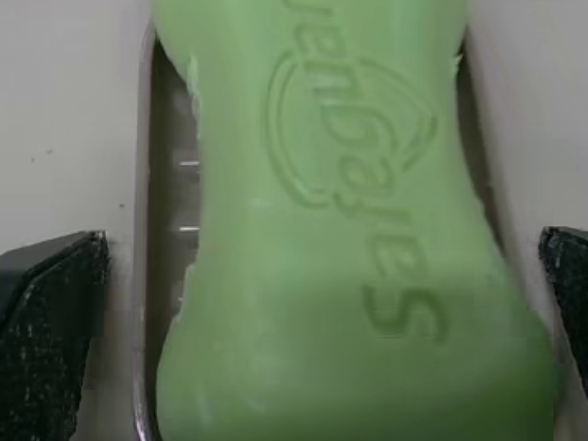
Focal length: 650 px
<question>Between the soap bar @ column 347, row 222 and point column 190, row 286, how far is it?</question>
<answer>It's about 0.022 metres.</answer>
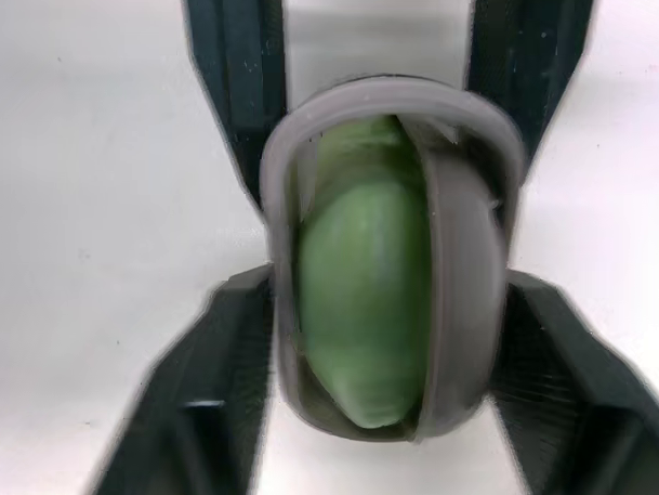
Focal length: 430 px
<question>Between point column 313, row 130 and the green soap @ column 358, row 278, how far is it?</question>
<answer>It's about 0.027 metres.</answer>
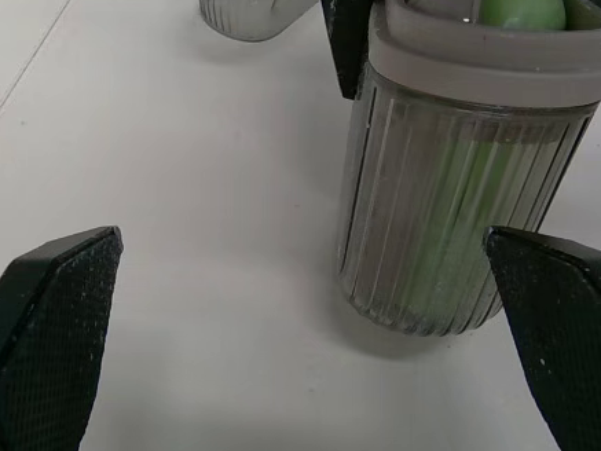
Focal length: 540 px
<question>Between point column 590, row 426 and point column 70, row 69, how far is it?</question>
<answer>It's about 0.199 metres.</answer>
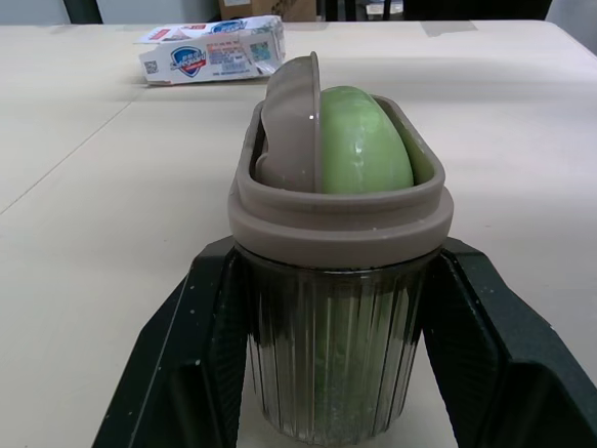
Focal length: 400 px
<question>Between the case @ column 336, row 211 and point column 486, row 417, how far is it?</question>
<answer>It's about 0.042 metres.</answer>
